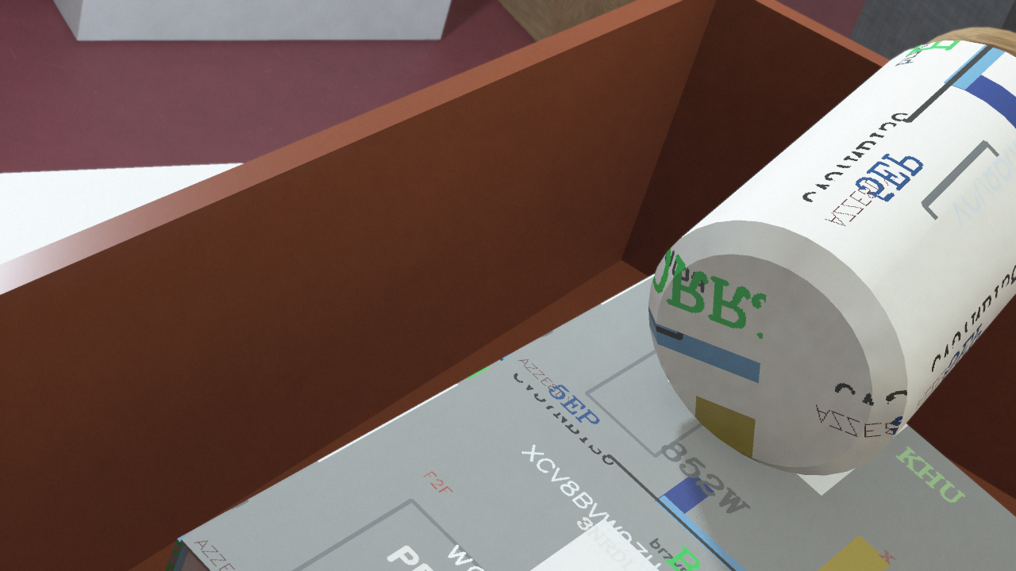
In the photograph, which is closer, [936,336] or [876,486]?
[936,336]

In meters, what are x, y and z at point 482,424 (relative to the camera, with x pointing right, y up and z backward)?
(-0.006, -0.034, -0.425)

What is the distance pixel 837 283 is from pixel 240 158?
1.764 m

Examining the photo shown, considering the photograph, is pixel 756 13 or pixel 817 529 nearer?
pixel 817 529

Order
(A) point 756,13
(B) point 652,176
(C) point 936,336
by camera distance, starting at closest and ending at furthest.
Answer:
(C) point 936,336
(A) point 756,13
(B) point 652,176

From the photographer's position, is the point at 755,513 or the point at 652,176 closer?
the point at 755,513

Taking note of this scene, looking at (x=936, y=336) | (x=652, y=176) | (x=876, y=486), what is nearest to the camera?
(x=936, y=336)

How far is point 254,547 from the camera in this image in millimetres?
373

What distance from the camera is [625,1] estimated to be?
2.610 meters

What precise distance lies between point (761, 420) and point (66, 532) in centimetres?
17.2

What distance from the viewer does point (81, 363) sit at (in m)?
0.396

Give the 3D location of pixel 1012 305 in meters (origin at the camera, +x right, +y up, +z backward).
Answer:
(0.167, -0.007, -0.581)

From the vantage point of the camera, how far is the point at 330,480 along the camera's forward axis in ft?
1.295

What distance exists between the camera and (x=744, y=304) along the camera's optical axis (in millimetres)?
418

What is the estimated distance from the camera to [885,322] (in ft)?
1.320

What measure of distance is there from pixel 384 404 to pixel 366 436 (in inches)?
5.57

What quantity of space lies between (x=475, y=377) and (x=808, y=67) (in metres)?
0.214

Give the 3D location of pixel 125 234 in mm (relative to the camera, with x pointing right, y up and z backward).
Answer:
(-84, 11, -387)

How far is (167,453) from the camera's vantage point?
0.451m

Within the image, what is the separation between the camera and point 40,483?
0.408 m

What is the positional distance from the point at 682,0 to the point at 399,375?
0.510ft

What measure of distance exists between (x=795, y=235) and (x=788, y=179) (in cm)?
2.8

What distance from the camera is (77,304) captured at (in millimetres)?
383
